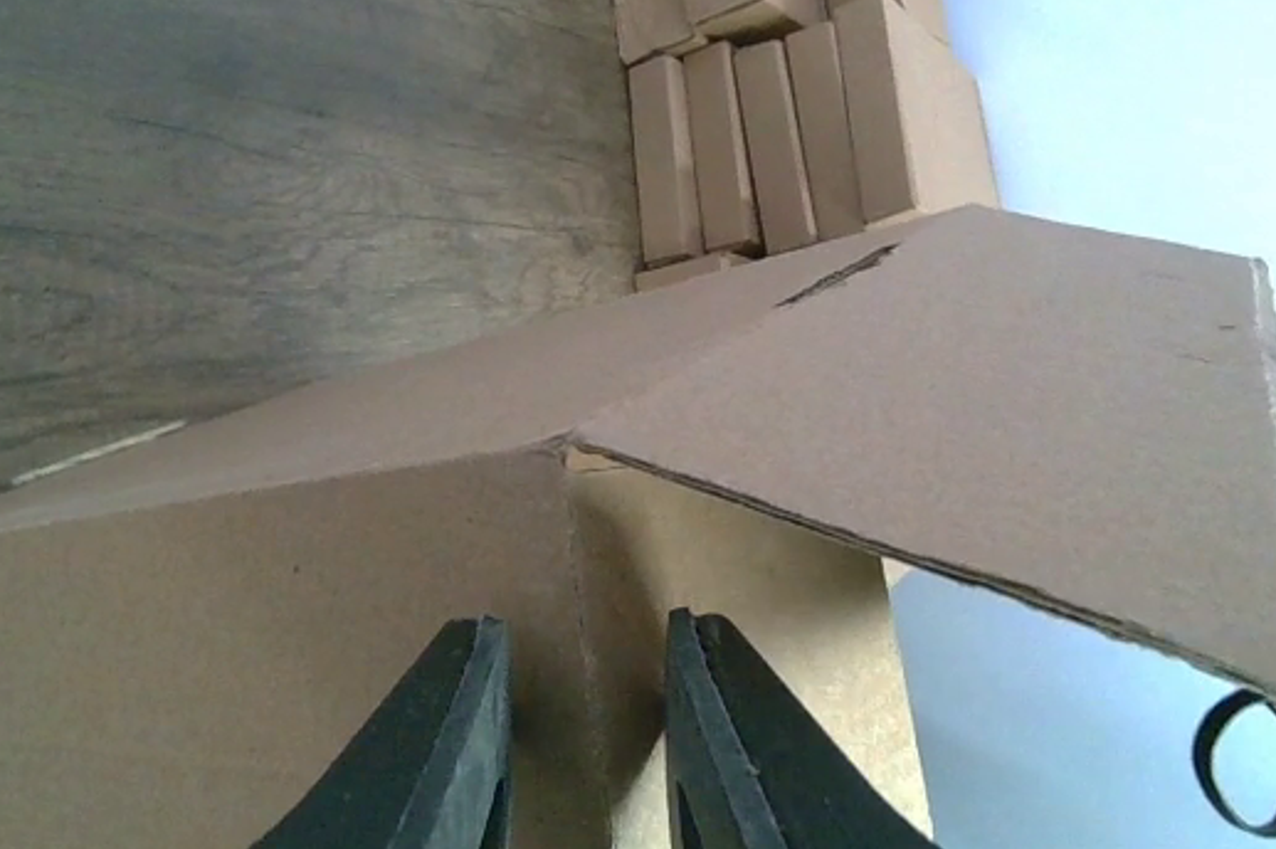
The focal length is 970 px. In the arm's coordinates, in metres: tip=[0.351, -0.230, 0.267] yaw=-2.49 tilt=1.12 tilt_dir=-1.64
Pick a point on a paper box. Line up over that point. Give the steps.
Paper box: at (70, 687)
Where the gripper would land: (158, 660)
Error right in the image ≈ -0.004 m
Error up in the image ≈ -0.005 m
Image right, in the arm's axes = (cos(yaw), sin(yaw)) = (cos(-2.49), sin(-2.49)) = (-0.795, -0.606)
Image up, in the arm's axes = (-sin(yaw), cos(yaw)) = (0.606, -0.795)
Move = error right · image right + error up · image up = -0.004 · (-0.795, -0.606) + (-0.005) · (0.606, -0.795) = (0.000, 0.006) m
Target = tip + move = (0.351, -0.230) + (0.000, 0.006) = (0.351, -0.224) m
Length of the move = √(0.000² + 0.006²) = 0.006 m
Lined up before the move (within 0.02 m)? 0.006 < 0.02, so yes
